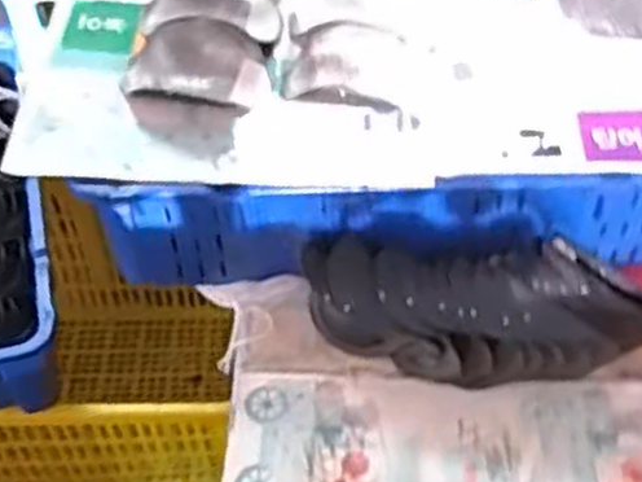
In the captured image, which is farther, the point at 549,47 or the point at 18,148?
the point at 549,47

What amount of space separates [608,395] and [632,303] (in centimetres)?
9.4

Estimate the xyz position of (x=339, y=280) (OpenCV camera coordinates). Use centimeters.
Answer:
(1.9, 3.8, 92.9)

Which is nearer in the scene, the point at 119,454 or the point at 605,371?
the point at 605,371

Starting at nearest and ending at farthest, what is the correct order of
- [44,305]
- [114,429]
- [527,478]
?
[527,478] → [44,305] → [114,429]

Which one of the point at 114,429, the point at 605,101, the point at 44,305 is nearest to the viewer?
the point at 605,101

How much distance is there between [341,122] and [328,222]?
0.098 meters

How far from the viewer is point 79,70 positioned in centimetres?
101.8

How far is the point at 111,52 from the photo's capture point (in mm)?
1040

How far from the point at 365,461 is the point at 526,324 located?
0.195m

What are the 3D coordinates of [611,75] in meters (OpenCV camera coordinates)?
(0.312, -0.177, 1.017)

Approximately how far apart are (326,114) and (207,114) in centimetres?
11.6

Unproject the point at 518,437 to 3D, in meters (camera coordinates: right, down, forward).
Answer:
(0.189, 0.187, 0.911)

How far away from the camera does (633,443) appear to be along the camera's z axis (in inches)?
35.46

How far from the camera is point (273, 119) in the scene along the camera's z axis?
0.962 m

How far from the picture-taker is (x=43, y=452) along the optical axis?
151.7 cm

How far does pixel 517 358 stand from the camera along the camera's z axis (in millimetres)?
892

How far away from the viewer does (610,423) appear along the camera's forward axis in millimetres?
915

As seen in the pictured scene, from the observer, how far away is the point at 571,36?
1.069m

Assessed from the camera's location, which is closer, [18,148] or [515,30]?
[18,148]

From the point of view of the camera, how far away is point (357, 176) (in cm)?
91.1

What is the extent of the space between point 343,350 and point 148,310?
3.321ft

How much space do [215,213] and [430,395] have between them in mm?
271
